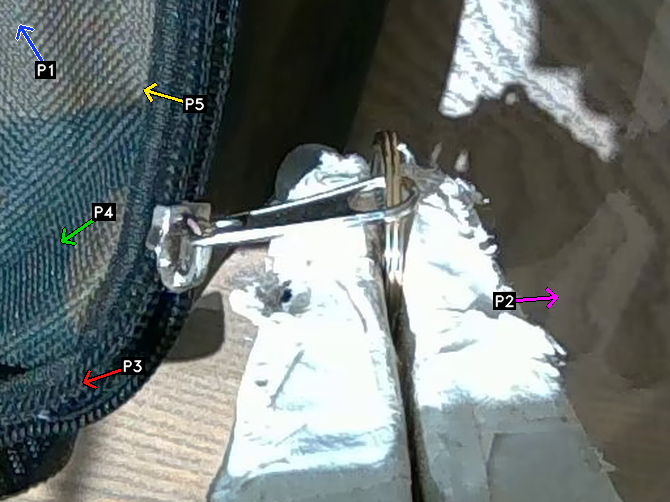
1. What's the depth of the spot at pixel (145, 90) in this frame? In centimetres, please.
11.1
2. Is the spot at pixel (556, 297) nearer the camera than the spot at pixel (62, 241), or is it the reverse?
spot at pixel (62, 241)
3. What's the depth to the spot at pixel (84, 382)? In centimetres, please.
12.0
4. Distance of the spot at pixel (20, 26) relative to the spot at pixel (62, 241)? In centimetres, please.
3.0
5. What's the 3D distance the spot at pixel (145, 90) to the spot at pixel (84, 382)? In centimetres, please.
4.2
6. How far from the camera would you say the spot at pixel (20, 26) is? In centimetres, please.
11.4
